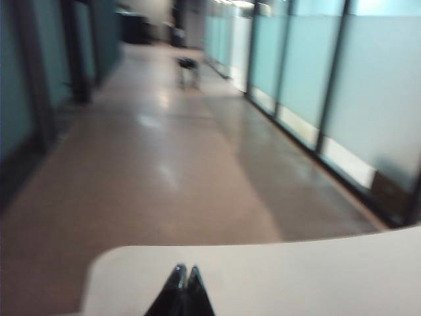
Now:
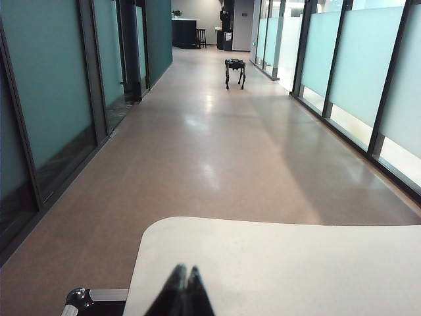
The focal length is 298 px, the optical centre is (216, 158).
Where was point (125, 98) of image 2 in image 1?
[73, 100]
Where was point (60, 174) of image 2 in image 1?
[3, 187]
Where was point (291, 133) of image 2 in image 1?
[245, 134]
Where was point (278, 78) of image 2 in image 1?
[231, 78]
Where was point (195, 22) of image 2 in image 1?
[145, 17]
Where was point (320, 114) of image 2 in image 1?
[270, 114]
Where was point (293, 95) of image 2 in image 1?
[246, 96]
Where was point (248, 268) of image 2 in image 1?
hidden
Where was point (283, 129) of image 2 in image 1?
[236, 130]
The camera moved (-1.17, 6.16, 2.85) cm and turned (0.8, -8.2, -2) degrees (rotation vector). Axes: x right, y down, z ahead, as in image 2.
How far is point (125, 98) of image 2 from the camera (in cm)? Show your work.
In image 1: (73, 100)
Lens distortion: small
With the camera's turn undone = (73, 100) rotated by (-0.8, 8.2, 2) degrees = (125, 103)
Disparity in y = 103 - 98 = 5 px, too small to triangulate
Depth: about 386.2 cm
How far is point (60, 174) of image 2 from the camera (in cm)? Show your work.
In image 1: (3, 187)
Lens distortion: small
With the camera's turn undone = (3, 187) rotated by (-0.8, 8.2, 2) degrees = (61, 182)
Disparity in y = 182 - 174 = 8 px, too small to triangulate
Depth: about 199.5 cm
